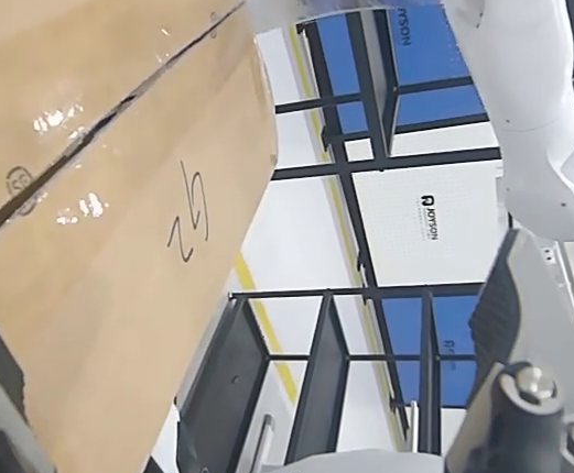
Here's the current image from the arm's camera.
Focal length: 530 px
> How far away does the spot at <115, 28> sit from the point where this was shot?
The depth is 19.2 centimeters.
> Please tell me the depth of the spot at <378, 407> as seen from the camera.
Close to 391.1 centimeters.
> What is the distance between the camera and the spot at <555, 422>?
Approximately 8.1 centimeters.
